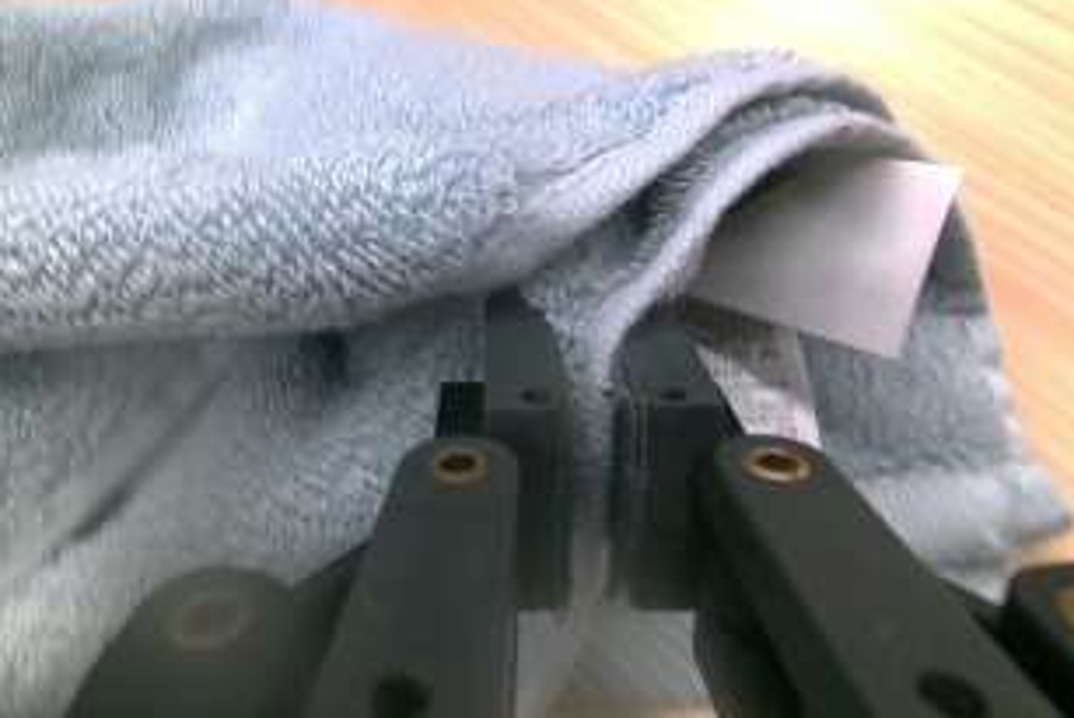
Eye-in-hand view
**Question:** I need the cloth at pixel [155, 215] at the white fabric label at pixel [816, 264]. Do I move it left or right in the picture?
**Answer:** Right

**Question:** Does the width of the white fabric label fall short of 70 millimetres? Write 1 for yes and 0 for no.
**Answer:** 1

